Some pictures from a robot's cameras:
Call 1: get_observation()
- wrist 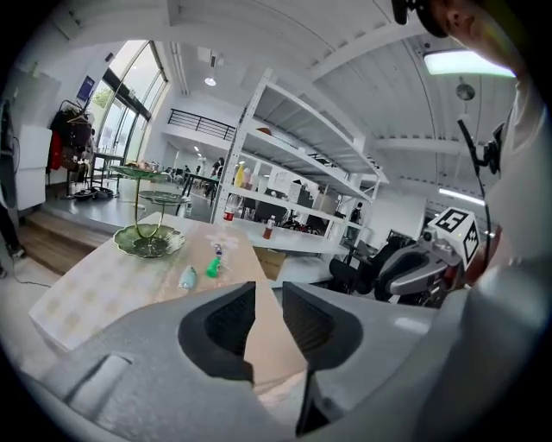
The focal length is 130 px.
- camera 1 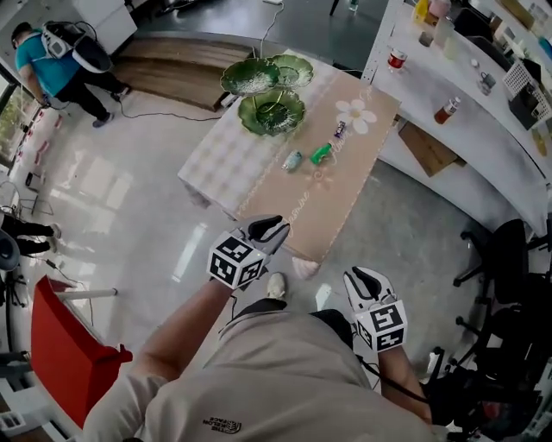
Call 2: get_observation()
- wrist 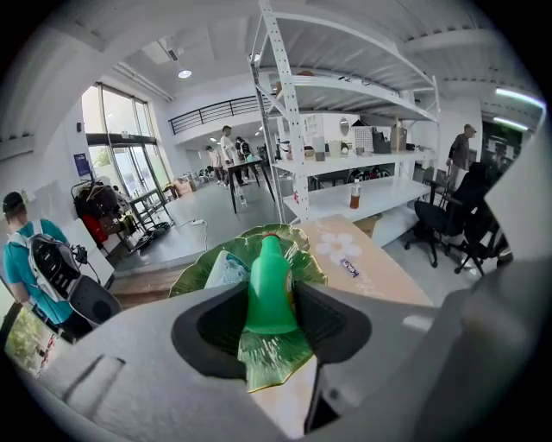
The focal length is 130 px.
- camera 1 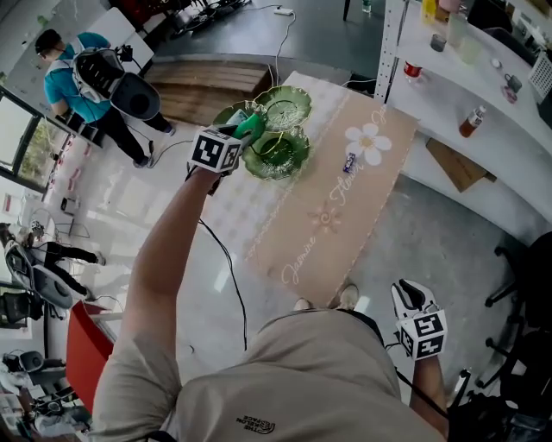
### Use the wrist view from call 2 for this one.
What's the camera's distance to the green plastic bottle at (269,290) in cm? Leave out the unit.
9

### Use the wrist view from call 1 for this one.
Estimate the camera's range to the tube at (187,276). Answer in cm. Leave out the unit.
29

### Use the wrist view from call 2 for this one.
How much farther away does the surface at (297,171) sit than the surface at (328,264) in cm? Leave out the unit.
17

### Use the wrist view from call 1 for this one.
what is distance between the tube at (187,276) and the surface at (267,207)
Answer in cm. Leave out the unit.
152

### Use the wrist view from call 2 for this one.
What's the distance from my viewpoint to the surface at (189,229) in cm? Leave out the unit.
192

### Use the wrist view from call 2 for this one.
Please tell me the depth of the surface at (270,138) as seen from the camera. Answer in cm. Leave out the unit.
99

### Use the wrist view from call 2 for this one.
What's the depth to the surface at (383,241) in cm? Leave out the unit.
114

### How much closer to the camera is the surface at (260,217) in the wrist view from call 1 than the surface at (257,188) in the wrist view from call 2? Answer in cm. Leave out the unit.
136

